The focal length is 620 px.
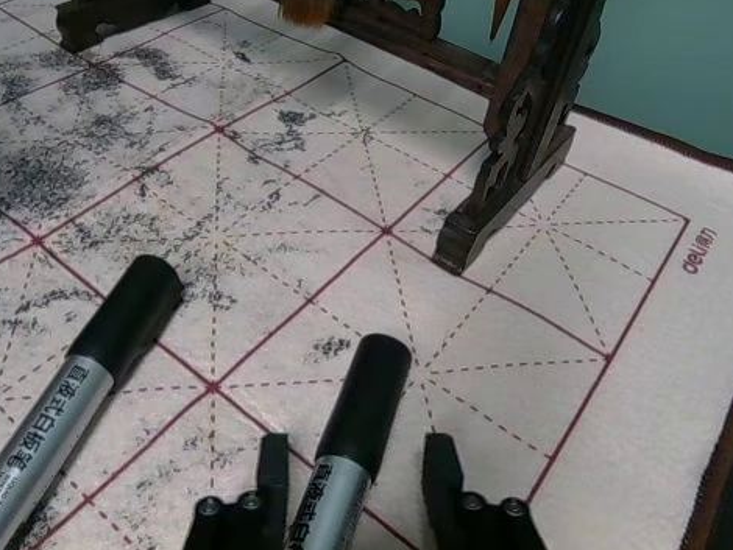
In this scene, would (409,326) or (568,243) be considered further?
(568,243)

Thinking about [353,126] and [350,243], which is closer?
[350,243]

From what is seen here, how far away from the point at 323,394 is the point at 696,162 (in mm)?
228

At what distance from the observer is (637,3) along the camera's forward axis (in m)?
0.303

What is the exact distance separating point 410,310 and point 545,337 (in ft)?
0.162

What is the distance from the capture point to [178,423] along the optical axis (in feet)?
0.624

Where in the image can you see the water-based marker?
(359, 376)

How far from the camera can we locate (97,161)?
26.8 cm

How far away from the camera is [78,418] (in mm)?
174

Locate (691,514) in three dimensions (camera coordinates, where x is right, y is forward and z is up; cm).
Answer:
(9.6, 18.8, -7.1)

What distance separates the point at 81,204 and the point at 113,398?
9.6cm

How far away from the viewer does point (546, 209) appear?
0.276m

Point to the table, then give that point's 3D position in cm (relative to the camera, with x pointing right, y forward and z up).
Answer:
(534, 340), at (6.0, 22.7, -2.4)

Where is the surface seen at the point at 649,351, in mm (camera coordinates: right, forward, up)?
(102, 229, -28)

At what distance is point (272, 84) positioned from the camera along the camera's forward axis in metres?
0.325

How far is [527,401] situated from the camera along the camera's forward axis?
20.9cm

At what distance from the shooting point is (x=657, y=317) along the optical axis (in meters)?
0.240

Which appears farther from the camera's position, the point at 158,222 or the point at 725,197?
the point at 725,197

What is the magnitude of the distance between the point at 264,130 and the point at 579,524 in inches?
8.42
